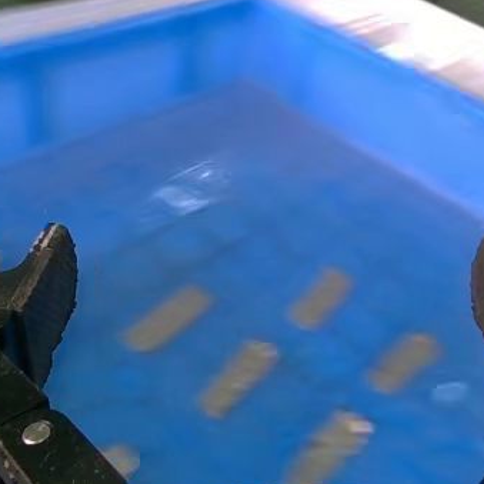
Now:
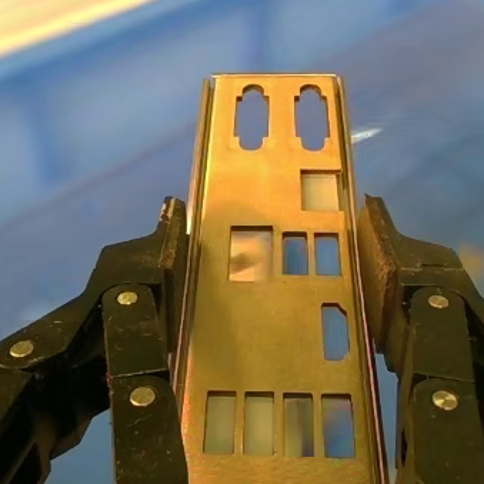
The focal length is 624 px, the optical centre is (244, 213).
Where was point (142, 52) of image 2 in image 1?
out of view
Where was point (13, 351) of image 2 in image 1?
on the gripper
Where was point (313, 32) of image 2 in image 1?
[95, 103]
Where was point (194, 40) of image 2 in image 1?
out of view
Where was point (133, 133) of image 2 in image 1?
out of view
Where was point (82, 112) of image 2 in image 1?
out of view
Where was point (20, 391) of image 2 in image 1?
on the gripper
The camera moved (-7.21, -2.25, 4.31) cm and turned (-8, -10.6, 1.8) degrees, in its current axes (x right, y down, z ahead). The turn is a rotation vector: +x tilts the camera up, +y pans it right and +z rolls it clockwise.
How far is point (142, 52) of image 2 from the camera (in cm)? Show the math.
Match in image 1: out of view, so can't triangulate
Depth ≈ 32.2 cm
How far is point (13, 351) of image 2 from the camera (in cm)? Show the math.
Match in image 1: it moves with the camera, so can't triangulate
Depth ≈ 10.8 cm
